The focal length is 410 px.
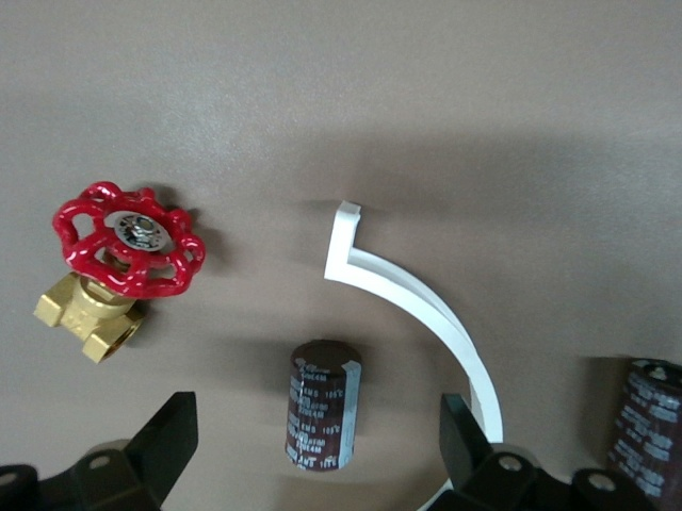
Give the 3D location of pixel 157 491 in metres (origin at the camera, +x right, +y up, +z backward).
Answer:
(-0.055, -0.068, -0.120)

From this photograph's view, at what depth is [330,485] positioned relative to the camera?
8.05 inches

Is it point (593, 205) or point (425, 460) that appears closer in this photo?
point (593, 205)

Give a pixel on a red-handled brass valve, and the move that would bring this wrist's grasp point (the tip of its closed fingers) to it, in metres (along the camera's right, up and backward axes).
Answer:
(113, 266), offset (-0.068, 0.060, 0.026)

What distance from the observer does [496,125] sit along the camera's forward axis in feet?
0.517

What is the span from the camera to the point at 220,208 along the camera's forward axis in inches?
6.84

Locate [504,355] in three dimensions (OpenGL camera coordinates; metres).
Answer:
(0.070, -0.042, -0.180)

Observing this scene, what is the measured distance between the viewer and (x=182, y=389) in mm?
197

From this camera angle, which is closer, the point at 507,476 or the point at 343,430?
the point at 507,476

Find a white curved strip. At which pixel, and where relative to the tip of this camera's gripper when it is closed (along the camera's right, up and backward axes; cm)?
[426,309], offset (4.1, 4.4, 1.3)

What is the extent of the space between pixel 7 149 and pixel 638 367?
282mm

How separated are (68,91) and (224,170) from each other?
7.1cm

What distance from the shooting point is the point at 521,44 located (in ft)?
0.491

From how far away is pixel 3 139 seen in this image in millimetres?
174

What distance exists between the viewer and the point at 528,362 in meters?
0.180

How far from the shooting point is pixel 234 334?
0.617 feet

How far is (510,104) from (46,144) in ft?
0.623

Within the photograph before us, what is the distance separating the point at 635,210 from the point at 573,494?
0.379ft

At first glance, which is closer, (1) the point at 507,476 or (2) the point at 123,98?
(1) the point at 507,476
